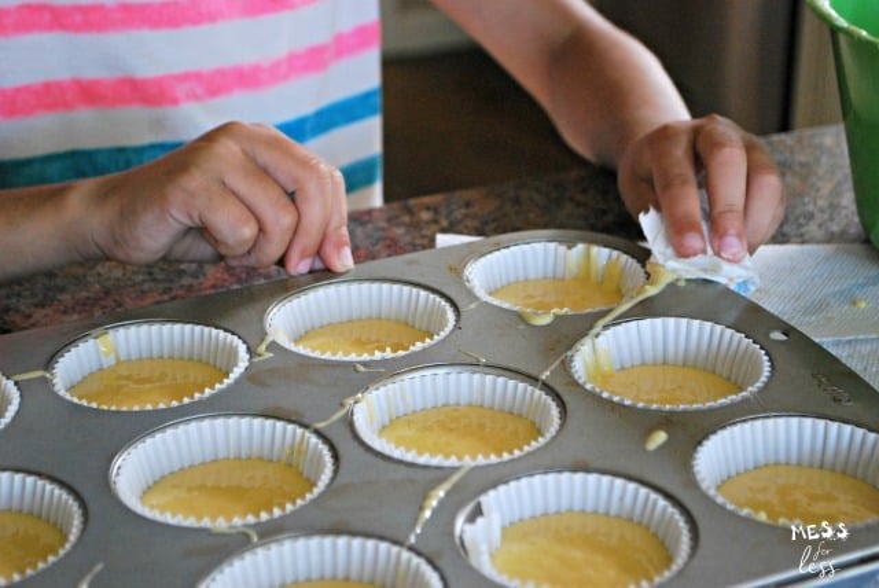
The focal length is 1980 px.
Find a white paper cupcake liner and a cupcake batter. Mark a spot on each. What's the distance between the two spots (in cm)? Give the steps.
White paper cupcake liner: pixel (212, 448), depth ~ 63.2 cm
Cupcake batter: pixel (227, 489), depth ~ 62.4 cm
Difference in the image plane ~ 1.4 cm
Depth difference = 63.2 - 62.4 = 0.8 cm
Straight-line distance = sqrt(difference in the image plane**2 + depth difference**2) = sqrt(1.4**2 + 0.8**2) = 1.6 cm
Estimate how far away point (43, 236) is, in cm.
73.0
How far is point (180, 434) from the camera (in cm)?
62.4
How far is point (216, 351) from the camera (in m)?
0.683
